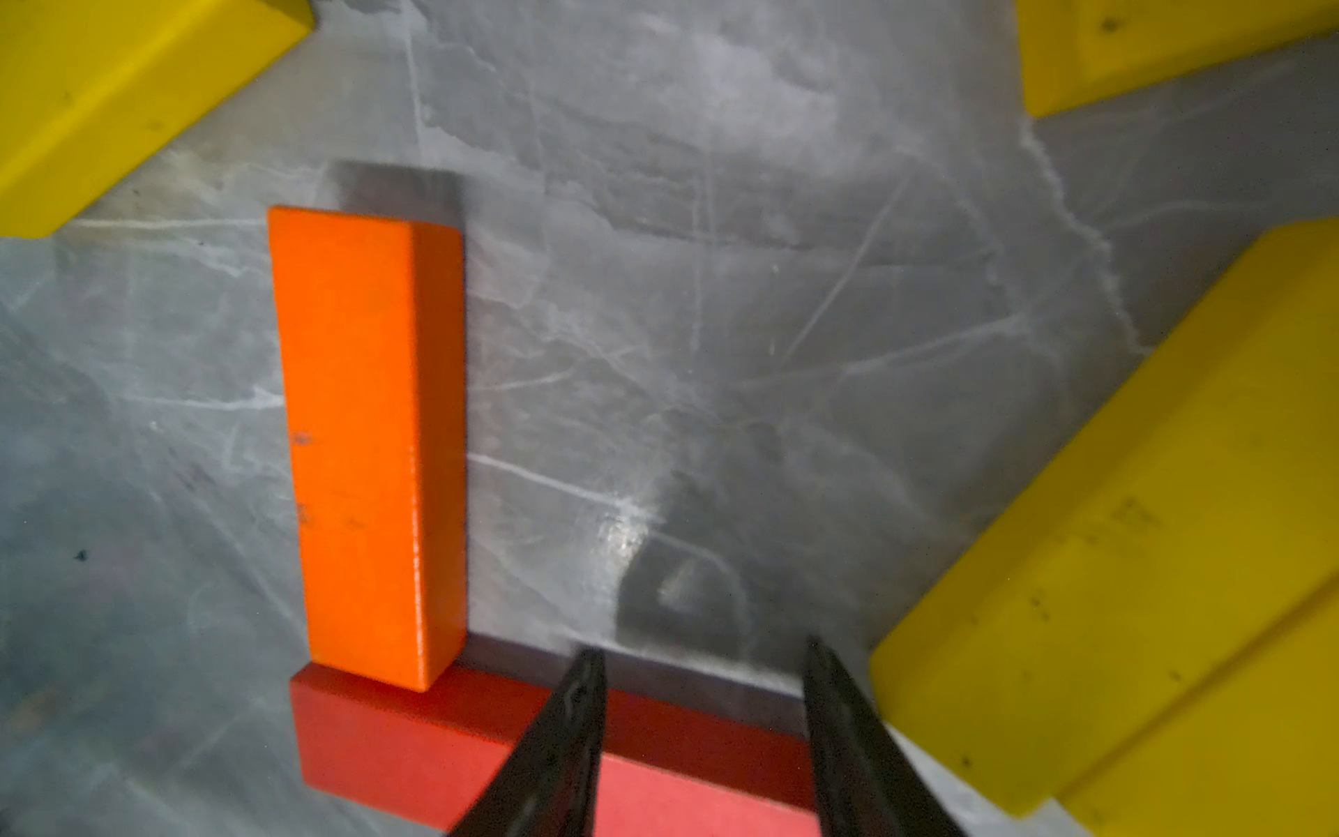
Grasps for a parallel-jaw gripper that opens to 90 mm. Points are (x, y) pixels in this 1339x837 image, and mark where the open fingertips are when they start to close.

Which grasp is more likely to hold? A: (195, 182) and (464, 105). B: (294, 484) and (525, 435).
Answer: B

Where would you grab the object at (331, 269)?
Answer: [[286, 467], [535, 435]]

